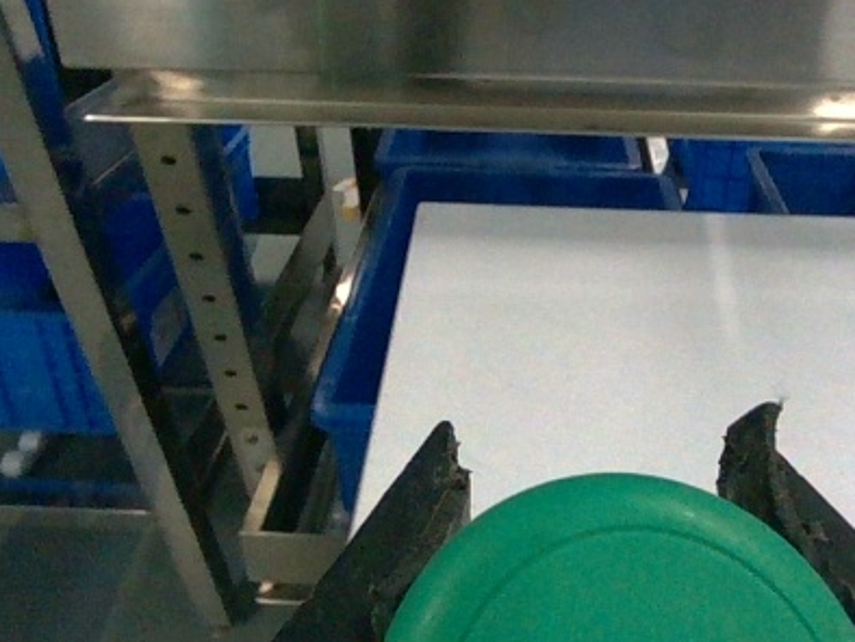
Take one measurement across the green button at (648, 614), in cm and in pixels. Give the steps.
Physical span ~ 3.5 cm
Edges: (396, 614), (849, 614)
Span in the image = 849 - 396 = 453 px
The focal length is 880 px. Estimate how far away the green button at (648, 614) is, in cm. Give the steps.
Depth = focal length * physical span / span in the image = 880 * 3.5 / 453 = 6.8 cm
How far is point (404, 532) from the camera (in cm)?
7.3
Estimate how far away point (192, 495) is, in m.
0.902
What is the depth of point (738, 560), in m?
0.071
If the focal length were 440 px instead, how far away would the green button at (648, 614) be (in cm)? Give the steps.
Depth = focal length * physical span / span in the image = 440 * 3.5 / 453 = 3.4 cm
